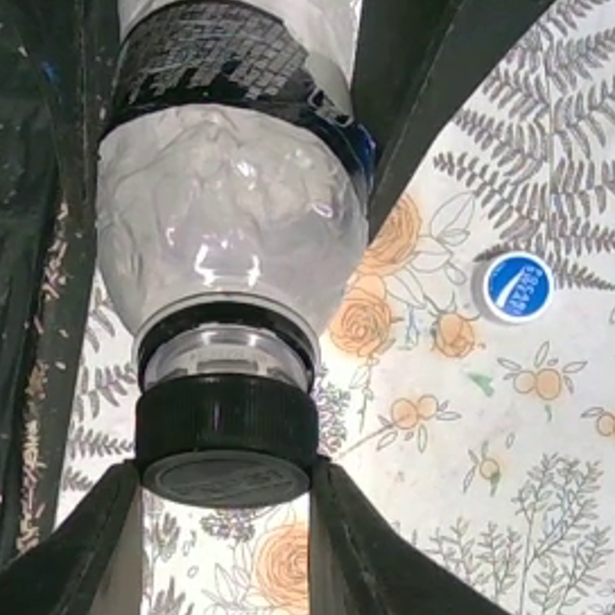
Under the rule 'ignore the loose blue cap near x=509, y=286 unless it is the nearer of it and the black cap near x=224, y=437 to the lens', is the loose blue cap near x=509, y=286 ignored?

yes

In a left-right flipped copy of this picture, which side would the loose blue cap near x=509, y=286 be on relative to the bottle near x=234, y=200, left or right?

left

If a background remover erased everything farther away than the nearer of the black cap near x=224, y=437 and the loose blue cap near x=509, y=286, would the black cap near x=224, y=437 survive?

yes

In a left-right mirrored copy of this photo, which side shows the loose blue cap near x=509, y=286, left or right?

left

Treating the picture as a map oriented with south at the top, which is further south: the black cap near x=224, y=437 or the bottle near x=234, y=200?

the bottle

